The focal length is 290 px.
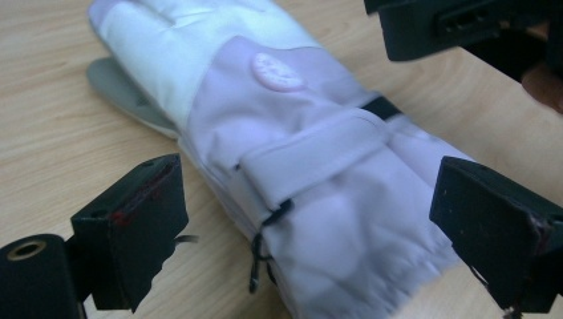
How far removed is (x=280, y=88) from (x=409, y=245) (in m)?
0.09

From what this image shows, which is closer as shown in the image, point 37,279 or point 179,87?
point 37,279

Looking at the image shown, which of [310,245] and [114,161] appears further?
[114,161]

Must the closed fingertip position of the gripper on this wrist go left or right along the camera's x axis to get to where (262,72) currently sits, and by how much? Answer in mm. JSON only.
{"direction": "left", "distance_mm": 19}

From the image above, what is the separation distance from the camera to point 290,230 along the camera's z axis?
4.51 inches

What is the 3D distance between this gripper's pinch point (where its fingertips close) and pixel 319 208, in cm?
1.4

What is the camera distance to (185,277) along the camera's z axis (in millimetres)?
152

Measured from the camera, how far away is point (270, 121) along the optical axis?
138mm

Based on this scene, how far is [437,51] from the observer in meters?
0.12

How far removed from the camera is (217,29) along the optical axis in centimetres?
15.5

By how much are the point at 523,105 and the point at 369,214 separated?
0.29 meters

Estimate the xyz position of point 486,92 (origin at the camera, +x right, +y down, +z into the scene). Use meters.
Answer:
(0.217, -0.072, 0.303)

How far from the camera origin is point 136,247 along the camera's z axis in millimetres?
69

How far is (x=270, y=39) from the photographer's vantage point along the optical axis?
17.0cm

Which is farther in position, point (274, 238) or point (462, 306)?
point (462, 306)

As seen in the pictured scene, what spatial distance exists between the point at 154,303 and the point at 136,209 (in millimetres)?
98

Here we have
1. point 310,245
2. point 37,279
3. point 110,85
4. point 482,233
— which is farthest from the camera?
point 110,85

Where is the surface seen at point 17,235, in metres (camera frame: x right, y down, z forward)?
(-0.138, 0.040, 0.150)

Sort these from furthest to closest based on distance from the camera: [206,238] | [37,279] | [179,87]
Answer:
[206,238] > [179,87] > [37,279]

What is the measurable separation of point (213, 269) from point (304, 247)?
68 millimetres

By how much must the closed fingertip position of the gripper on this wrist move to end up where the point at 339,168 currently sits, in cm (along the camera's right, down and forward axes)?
(1.5, -0.4, 1.0)

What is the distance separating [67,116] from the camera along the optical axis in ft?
0.65

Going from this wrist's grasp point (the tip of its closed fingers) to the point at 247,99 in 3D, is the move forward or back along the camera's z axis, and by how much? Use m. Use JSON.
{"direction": "forward", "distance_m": 0.025}

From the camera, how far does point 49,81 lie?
0.21 meters

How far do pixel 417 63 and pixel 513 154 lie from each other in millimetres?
133

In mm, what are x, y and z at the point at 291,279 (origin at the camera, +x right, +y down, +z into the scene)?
(4, 47, 112)

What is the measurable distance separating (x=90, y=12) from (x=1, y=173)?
0.361 ft
